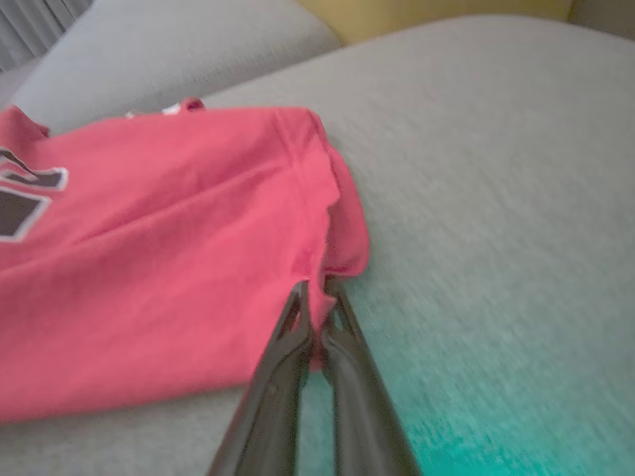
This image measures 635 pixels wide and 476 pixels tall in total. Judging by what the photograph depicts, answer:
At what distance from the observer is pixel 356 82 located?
227mm

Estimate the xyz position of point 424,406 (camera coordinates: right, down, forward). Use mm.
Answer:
(28, 45, 83)

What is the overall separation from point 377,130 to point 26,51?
146.45 inches

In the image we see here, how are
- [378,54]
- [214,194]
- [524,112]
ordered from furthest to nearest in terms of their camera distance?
[378,54] > [524,112] > [214,194]

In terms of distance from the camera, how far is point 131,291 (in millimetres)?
116

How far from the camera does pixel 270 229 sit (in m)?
0.13

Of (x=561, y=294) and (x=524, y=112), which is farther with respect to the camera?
(x=524, y=112)

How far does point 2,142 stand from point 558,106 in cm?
32.5

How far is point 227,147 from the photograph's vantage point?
0.16 m

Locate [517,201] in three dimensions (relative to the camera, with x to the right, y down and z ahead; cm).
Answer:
(7.6, -1.4, 12.5)

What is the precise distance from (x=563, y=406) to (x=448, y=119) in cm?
13.9

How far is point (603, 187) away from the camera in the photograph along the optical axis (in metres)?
0.12

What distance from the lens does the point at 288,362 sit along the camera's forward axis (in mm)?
73

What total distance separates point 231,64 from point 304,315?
442mm

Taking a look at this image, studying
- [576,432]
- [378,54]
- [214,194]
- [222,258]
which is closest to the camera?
[576,432]

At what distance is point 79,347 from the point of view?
0.10m

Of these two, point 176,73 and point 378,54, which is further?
point 176,73

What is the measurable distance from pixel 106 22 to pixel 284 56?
18.51 inches

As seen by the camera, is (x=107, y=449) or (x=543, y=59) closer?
(x=107, y=449)

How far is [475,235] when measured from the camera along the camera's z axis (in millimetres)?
117

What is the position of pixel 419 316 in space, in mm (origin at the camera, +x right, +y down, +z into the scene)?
(31, 24, 99)

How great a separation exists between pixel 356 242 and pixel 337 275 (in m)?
0.01

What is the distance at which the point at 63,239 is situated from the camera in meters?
0.14
